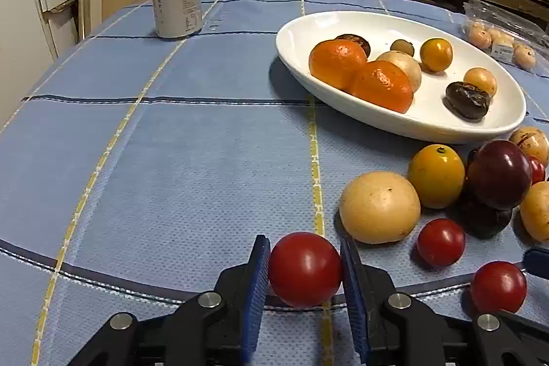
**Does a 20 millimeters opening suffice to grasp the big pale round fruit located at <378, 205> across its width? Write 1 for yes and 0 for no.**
0

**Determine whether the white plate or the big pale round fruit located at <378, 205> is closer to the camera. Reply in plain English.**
Comparing how far the white plate and the big pale round fruit located at <378, 205> are from the camera, the nearer is the big pale round fruit.

